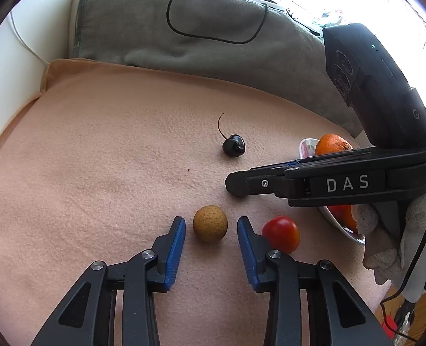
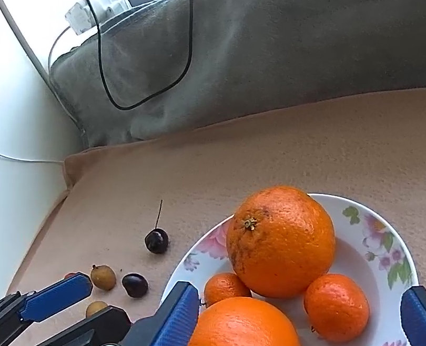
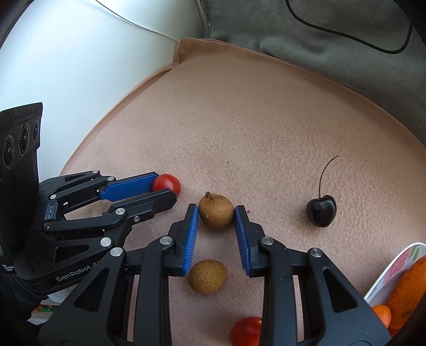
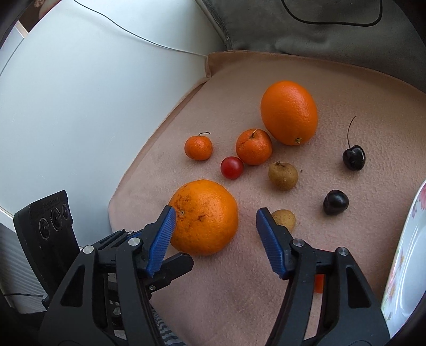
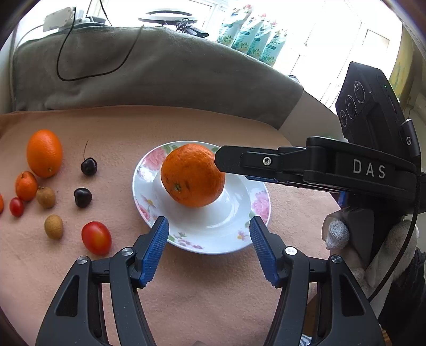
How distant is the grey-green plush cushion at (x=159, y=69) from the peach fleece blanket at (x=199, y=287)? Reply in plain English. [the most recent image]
The distance from the peach fleece blanket at (x=199, y=287) to the grey-green plush cushion at (x=159, y=69) is 14.0 inches.
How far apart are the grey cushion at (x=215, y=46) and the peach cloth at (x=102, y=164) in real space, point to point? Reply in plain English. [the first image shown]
The peach cloth at (x=102, y=164) lies at a distance from the grey cushion at (x=215, y=46) of about 10.0 inches.
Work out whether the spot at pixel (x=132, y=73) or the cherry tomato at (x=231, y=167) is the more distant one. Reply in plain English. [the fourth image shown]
Checking the spot at pixel (x=132, y=73) against the cherry tomato at (x=231, y=167), the farther from the camera turns out to be the spot at pixel (x=132, y=73).
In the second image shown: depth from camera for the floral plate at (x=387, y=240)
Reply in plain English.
The range from the camera to the floral plate at (x=387, y=240) is 6.9 inches.
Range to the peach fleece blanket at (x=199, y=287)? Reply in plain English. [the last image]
The camera is separated from the peach fleece blanket at (x=199, y=287) by 5.5 inches.
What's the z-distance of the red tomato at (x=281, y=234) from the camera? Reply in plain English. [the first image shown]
Along the camera's viewing axis, the red tomato at (x=281, y=234) is 4.6 inches out.
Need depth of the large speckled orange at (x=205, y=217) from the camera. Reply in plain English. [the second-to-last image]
Seen from the camera, the large speckled orange at (x=205, y=217) lies at a depth of 4.9 inches.
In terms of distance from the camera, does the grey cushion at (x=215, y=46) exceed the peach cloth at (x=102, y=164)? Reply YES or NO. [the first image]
YES
